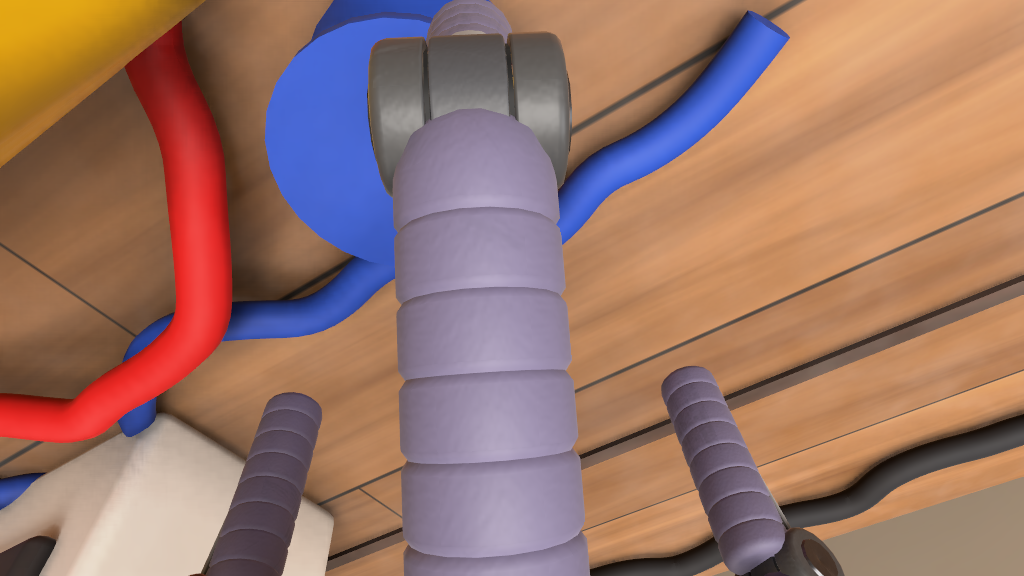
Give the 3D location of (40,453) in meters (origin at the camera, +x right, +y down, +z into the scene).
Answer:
(-0.249, 0.088, 0.309)

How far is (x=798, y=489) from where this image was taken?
38.4 centimetres

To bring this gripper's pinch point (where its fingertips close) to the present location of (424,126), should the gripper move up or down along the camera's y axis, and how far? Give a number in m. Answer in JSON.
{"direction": "up", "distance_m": 0.017}

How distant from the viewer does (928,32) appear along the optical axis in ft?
0.66

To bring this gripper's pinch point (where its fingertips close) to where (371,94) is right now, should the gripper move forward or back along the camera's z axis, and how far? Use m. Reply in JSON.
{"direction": "back", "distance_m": 0.087}

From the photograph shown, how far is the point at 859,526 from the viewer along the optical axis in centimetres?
42.1

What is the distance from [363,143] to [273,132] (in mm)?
21

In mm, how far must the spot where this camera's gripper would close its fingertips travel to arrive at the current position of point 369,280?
104

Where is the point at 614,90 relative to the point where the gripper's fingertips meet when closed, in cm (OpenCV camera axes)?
(4.2, -7.4, 7.5)

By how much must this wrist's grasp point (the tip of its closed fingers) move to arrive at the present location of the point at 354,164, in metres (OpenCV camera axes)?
(-0.034, -0.035, 0.016)

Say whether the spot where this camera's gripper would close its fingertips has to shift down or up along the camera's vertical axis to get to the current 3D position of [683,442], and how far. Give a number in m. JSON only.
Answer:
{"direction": "down", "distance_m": 0.032}

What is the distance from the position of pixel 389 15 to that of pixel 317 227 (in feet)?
0.19

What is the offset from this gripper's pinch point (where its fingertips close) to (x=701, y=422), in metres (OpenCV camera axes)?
(0.049, 0.027, 0.002)

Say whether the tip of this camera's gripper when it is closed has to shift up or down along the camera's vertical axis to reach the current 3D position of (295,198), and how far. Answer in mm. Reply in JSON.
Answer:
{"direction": "up", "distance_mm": 28}

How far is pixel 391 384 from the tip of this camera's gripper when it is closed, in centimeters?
17.7

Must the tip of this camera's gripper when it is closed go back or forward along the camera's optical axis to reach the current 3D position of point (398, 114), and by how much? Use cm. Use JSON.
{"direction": "back", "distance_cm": 8.7}

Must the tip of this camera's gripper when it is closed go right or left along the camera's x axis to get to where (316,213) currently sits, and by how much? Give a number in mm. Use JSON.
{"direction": "left", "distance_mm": 47}

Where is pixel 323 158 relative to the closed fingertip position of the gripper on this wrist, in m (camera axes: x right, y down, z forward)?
(-0.042, -0.037, 0.014)

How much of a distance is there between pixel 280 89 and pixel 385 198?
0.117ft

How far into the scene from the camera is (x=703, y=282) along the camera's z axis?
10.48 inches
